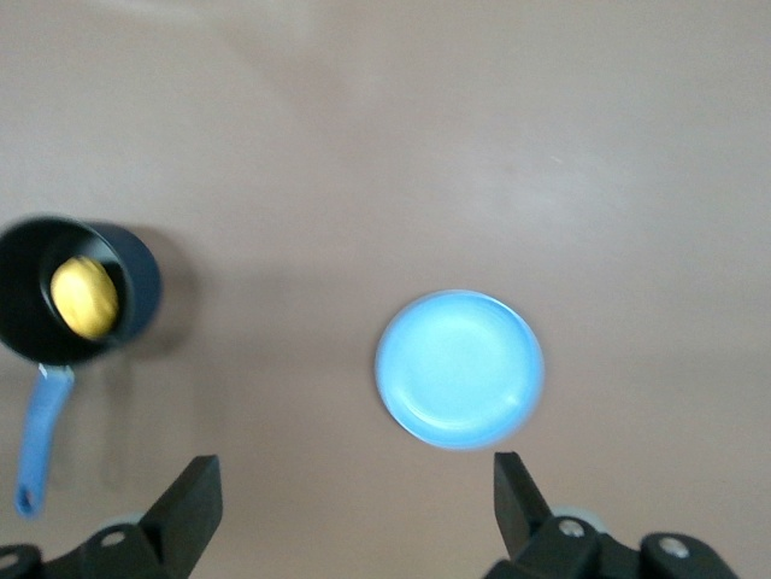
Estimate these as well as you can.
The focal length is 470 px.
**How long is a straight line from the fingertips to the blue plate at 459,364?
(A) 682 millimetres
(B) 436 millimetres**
B

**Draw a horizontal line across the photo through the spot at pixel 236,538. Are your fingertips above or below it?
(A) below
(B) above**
B

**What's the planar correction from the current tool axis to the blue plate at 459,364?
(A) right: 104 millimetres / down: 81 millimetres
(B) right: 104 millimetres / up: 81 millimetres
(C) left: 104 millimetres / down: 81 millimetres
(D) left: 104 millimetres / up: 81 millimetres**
A

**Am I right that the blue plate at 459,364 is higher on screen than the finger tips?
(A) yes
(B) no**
A

